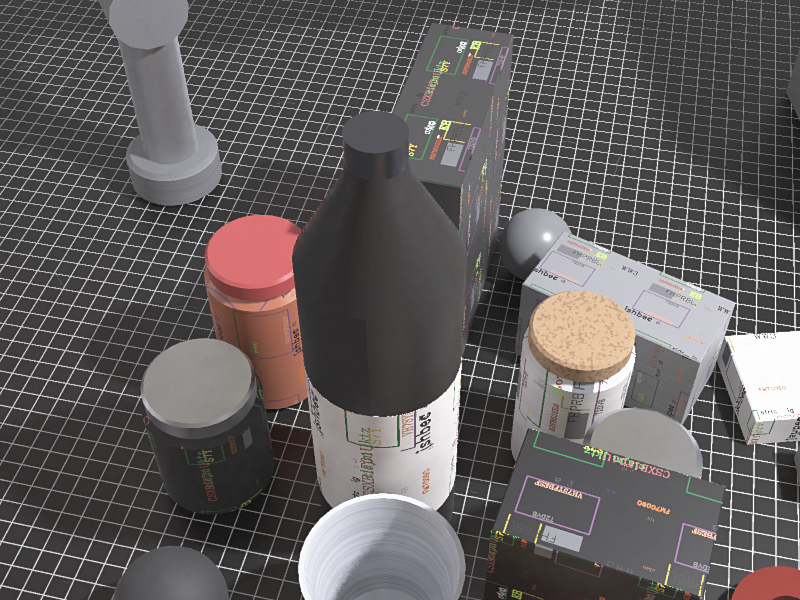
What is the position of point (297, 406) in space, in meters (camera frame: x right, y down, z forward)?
(-0.073, 0.076, 0.767)

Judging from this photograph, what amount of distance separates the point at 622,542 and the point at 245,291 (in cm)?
28.8

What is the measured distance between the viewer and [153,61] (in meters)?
0.817

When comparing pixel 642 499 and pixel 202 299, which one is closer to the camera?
pixel 642 499

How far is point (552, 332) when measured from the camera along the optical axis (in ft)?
2.099

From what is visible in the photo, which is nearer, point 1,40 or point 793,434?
point 793,434

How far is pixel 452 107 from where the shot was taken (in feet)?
2.224

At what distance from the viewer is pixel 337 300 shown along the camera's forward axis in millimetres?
513

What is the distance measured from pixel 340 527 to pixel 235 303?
160mm

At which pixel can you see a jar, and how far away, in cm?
[207,425], 63.6 cm

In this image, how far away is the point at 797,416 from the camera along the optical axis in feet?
2.371

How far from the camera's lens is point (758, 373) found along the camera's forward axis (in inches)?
29.42

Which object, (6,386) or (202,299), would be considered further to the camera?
(202,299)

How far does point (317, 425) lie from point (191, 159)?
363 millimetres

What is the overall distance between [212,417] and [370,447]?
0.106m

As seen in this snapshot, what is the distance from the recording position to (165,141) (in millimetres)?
873

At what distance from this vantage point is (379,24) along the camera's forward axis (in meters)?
1.086

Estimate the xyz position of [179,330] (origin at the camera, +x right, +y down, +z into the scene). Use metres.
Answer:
(-0.167, 0.023, 0.816)
